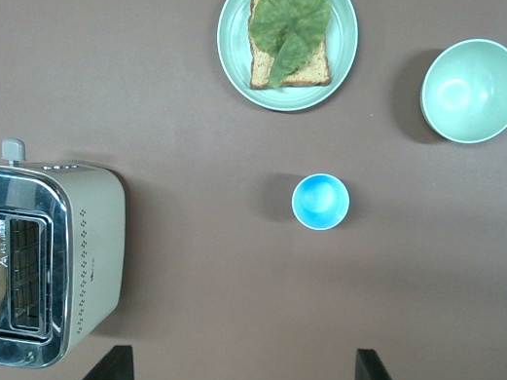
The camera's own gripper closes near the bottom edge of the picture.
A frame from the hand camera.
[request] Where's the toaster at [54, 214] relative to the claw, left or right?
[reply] left
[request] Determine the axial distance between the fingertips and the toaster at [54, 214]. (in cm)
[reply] 27.0
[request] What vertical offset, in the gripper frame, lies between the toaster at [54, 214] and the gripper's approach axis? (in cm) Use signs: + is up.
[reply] 5.2
